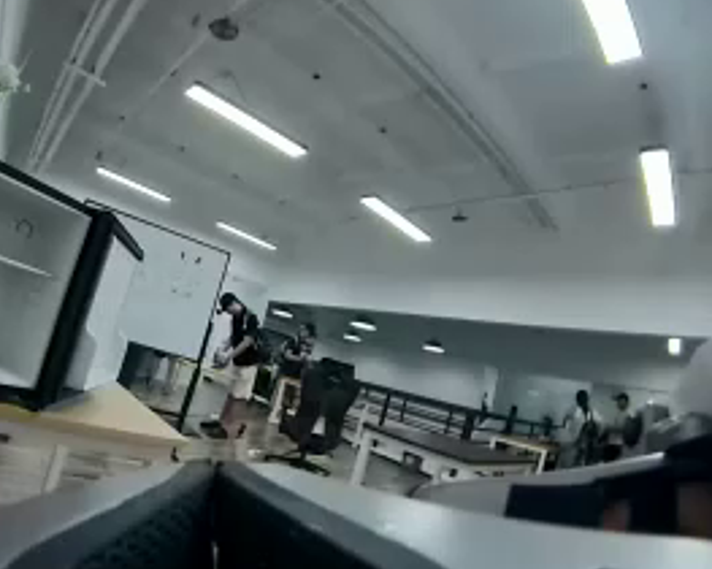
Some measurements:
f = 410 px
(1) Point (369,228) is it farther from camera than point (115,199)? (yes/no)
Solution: yes
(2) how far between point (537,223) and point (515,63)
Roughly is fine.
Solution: 298 cm
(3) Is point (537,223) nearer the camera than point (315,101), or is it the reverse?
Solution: point (315,101)
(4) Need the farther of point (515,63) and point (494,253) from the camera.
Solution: point (494,253)
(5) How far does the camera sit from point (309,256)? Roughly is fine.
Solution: 616 cm
